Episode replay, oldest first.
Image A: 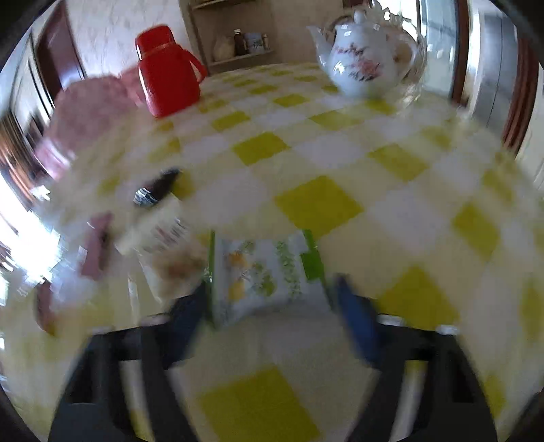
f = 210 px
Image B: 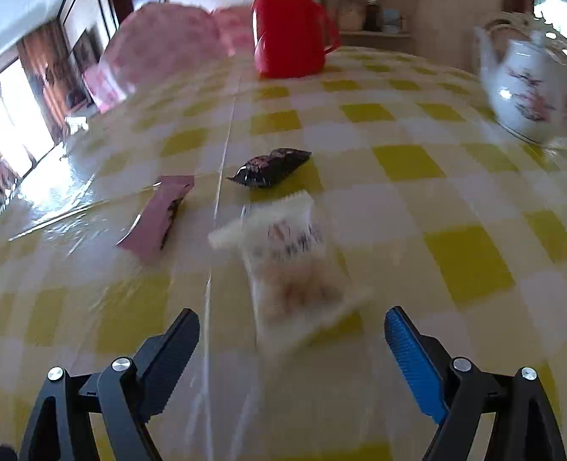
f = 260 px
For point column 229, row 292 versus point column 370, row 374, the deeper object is point column 229, row 292.
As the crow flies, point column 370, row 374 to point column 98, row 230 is 0.25 metres.
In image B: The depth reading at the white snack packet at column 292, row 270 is 0.12 metres.
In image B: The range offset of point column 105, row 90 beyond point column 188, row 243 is 0.62 metres.
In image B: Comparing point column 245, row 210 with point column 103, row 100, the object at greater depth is point column 103, row 100.
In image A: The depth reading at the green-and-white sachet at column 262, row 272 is 0.11 metres.
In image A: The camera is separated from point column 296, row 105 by 0.30 metres.
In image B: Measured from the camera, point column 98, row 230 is 0.20 metres away.
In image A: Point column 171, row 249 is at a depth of 0.13 metres.
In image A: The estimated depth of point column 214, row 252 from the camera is 0.12 metres.
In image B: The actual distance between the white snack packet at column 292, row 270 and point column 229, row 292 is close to 0.04 metres.
